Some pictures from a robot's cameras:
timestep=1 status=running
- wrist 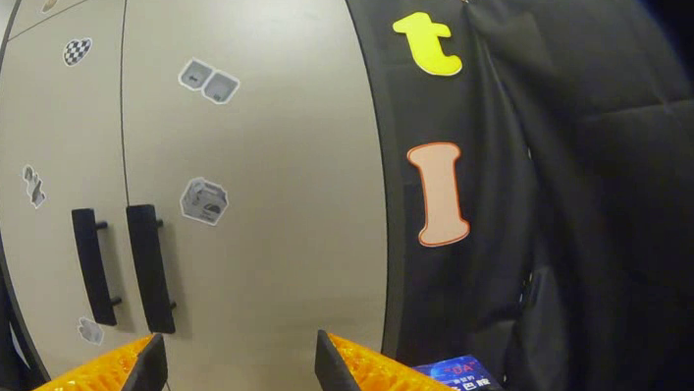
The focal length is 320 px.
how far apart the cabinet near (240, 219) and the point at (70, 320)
0.294 meters

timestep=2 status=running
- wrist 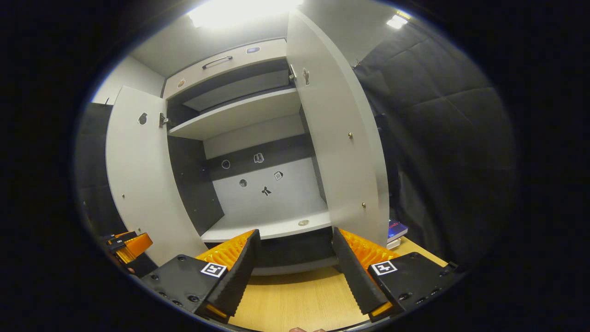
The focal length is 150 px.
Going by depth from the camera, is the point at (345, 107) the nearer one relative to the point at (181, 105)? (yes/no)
Yes

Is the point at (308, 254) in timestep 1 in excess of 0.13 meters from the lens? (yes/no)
Yes

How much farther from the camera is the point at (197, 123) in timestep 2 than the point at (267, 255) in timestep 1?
0.092 meters

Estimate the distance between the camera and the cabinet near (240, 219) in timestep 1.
0.272 meters

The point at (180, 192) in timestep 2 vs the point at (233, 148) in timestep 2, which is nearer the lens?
The point at (180, 192) in timestep 2

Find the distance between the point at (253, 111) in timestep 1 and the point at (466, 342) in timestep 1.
0.999 meters

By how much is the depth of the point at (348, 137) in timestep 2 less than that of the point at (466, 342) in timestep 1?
0.711 meters

